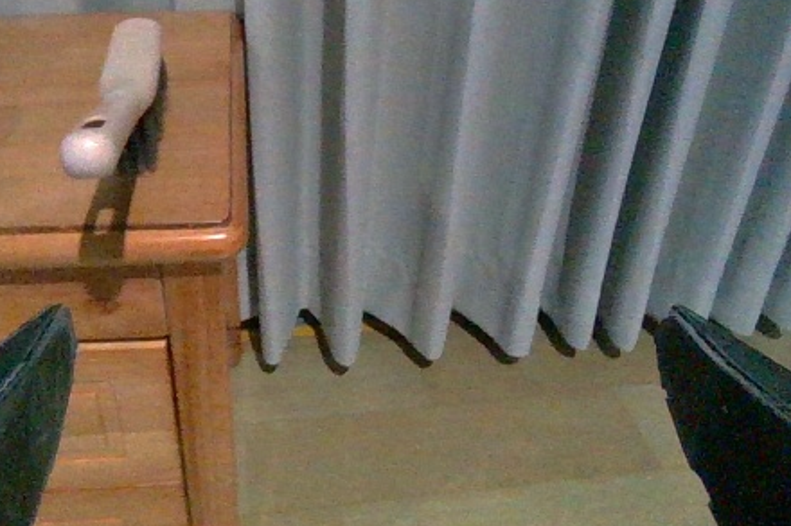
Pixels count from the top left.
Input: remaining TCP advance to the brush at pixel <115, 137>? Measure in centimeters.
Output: 21.8
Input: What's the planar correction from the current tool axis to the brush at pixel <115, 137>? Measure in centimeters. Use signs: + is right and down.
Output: (-9.4, 8.2)
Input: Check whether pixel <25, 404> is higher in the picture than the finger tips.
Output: no
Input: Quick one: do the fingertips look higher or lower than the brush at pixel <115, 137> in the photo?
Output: lower
